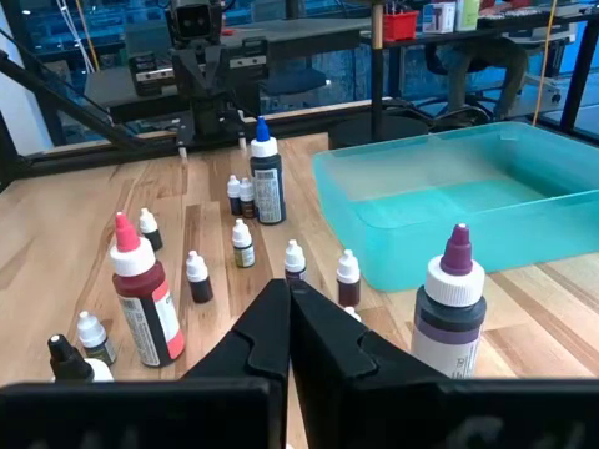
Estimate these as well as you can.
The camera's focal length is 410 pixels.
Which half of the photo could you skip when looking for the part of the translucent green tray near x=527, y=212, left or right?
left
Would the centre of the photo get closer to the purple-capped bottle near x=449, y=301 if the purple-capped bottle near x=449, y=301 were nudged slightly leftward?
yes
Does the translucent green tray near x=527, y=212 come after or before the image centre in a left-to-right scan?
after
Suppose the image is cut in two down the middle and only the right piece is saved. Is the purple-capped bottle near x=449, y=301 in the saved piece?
yes
